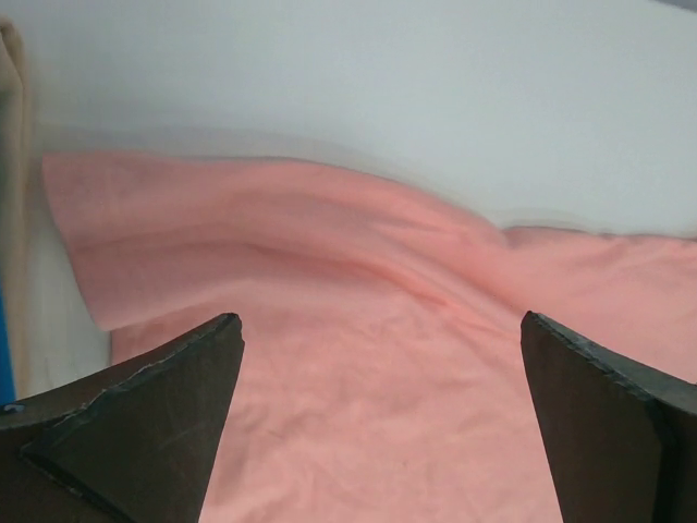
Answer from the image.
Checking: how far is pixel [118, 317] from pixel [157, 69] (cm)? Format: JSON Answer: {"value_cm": 11.3}
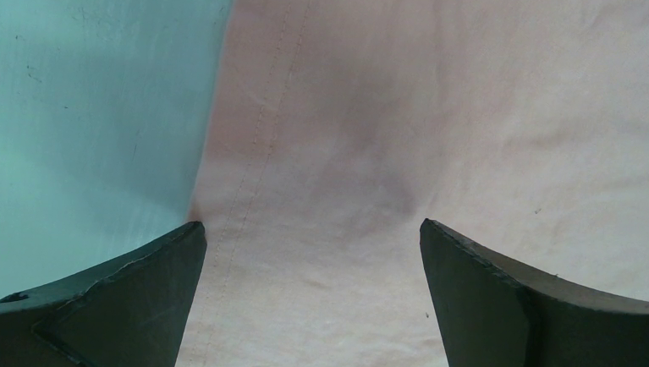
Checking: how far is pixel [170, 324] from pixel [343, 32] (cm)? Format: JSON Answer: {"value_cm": 11.3}
